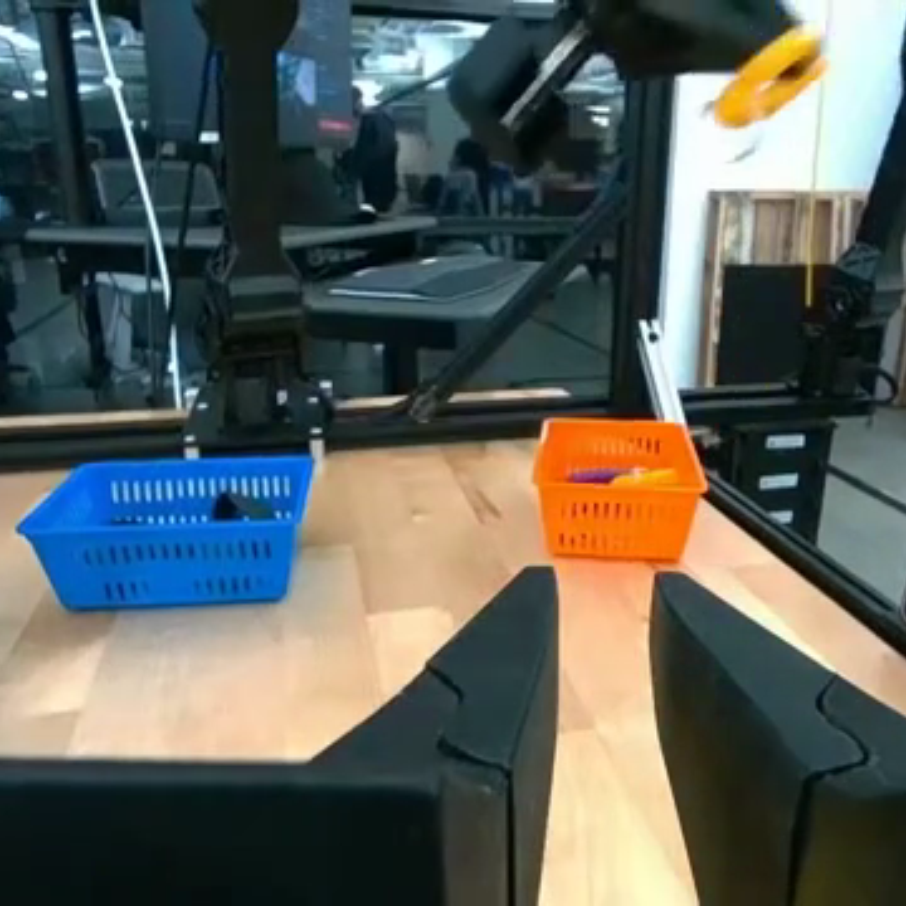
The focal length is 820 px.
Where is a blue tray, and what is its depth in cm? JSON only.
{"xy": [129, 542], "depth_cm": 44.6}
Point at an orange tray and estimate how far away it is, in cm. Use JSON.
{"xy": [622, 524], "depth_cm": 52.9}
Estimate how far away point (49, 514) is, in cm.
46.6
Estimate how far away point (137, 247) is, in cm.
113.3
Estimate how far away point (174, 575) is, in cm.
45.9
